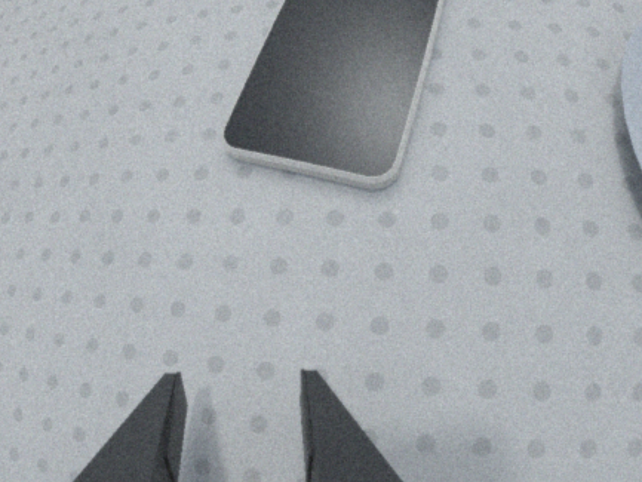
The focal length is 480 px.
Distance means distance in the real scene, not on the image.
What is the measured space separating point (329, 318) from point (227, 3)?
6.76 inches

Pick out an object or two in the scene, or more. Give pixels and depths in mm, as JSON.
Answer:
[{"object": "phone", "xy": [346, 55], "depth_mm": 190}]

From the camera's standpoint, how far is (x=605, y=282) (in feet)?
0.49

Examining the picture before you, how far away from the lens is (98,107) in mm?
221

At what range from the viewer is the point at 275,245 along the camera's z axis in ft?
0.58

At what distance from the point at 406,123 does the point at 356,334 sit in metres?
0.08

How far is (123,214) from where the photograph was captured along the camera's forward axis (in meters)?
0.20

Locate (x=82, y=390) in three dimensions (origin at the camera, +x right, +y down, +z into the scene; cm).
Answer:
(-9.8, 6.2, 17.3)

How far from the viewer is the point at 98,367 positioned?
175 millimetres

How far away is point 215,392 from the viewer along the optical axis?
0.16 metres

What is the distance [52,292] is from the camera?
191 millimetres

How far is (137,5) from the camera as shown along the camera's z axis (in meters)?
0.24

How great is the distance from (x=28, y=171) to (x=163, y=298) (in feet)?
0.39

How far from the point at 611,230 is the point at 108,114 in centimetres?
23.1

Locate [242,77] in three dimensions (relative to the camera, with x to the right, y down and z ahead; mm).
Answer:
(-35, -75, 207)
